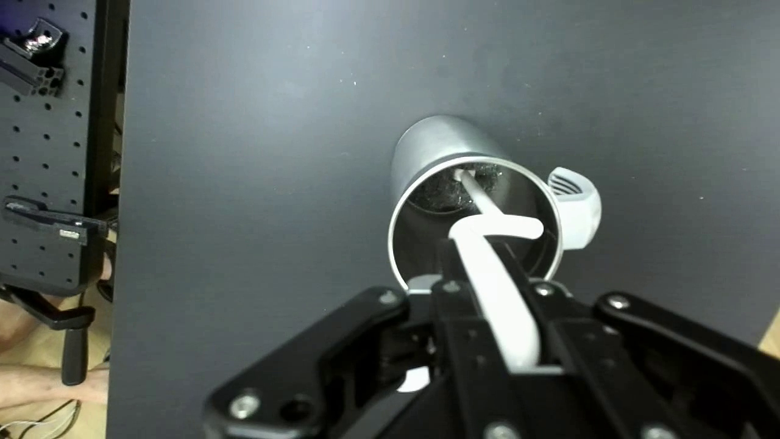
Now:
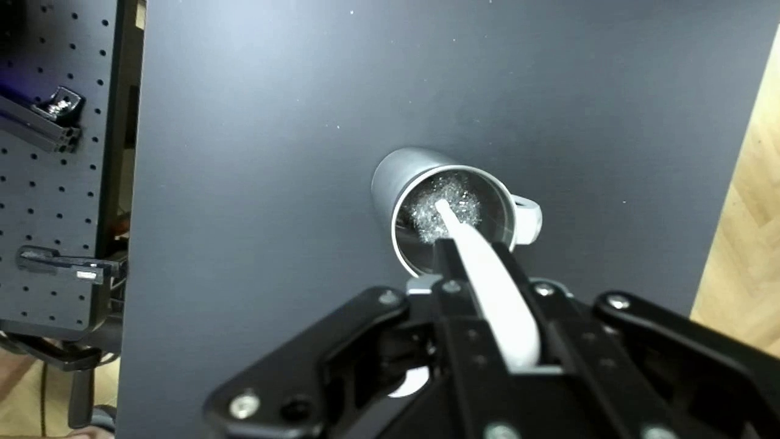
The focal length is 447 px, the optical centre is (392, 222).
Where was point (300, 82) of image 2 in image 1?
[312, 25]
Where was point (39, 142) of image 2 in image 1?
[16, 84]
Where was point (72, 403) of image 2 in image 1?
[65, 362]
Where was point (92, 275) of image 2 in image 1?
[76, 235]
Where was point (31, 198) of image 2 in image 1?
[16, 144]
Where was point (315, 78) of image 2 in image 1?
[329, 21]
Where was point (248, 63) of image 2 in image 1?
out of view
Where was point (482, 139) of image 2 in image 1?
[529, 107]
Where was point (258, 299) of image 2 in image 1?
[256, 273]
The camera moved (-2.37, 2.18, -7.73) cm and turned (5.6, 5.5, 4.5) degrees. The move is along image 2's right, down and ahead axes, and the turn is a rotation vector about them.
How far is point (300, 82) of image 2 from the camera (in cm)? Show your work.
In image 1: (312, 25)
Lens distortion: small
With the camera's turn undone = (312, 25) rotated by (-5.6, -5.5, -4.5) degrees = (257, 80)
Parallax in x = 257 - 300 = -43 px
Pixels from centre = 257 - 392 = -135 px
Depth = (focal length × move right - pixels from centre × move ahead) / parallax = (447 × (-2.37) - (-135) × (-7.73)) / (-43) = (-1059.39 - 1043.55) / (-43) = -2102.94 / (-43) = 48.9 cm
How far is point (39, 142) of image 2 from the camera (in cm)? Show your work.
In image 1: (16, 84)
Lens distortion: small
With the camera's turn undone = (16, 84) rotated by (-5.6, -5.5, -4.5) degrees = (-63, 154)
Parallax in x = -63 - 39 = -102 px
Pixels from centre = -63 - 392 = -455 px
Depth = (focal length × move right - pixels from centre × move ahead) / parallax = (447 × (-2.37) - (-455) × (-7.73)) / (-102) = (-1059.39 - 3517.15) / (-102) = -4576.54 / (-102) = 44.9 cm
